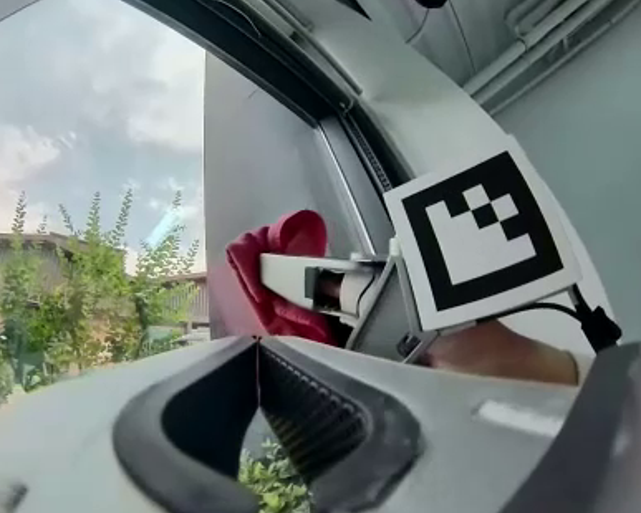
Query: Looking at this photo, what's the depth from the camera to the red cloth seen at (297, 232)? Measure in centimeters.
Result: 19.9 cm.
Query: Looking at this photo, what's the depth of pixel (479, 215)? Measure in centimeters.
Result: 9.5 cm.
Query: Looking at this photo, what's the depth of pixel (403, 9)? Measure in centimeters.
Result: 110.8 cm.
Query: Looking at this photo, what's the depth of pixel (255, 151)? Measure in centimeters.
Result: 97.4 cm.
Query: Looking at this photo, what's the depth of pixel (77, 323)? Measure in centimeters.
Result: 141.3 cm.
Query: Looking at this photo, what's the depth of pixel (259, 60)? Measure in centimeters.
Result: 41.4 cm.
